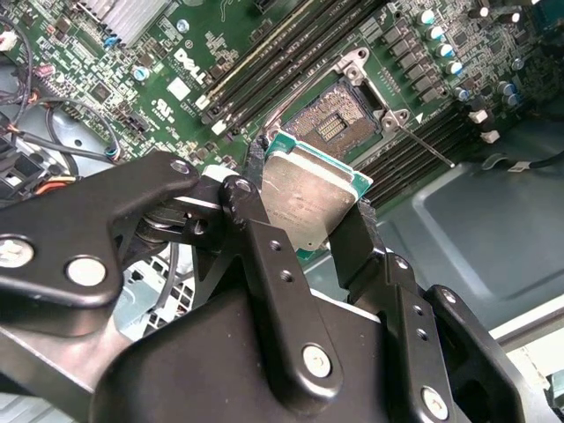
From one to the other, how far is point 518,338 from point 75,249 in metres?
0.19

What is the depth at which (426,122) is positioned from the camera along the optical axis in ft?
0.87

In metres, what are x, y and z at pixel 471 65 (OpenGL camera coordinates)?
(0.137, 0.103, -0.247)

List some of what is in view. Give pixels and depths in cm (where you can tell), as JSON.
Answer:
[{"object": "cpu", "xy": [308, 195], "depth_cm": 14.3}, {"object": "thin locking lever", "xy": [425, 146]}]

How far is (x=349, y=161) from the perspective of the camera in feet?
0.92

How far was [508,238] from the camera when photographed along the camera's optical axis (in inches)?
8.27

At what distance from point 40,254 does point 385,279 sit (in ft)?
0.30

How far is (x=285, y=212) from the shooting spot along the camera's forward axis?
0.485ft

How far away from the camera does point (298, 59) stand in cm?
24.2

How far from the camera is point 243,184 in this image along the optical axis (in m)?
0.12

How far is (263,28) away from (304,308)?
0.22 metres

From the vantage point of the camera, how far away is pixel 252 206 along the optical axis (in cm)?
10.6

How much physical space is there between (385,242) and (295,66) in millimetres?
151

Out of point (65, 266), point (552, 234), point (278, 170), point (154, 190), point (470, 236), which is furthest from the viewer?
point (470, 236)

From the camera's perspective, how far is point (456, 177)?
28.1cm

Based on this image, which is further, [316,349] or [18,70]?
[18,70]

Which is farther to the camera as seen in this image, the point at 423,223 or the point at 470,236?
the point at 423,223

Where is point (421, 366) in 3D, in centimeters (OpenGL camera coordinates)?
(3.1, -3.5, -7.6)
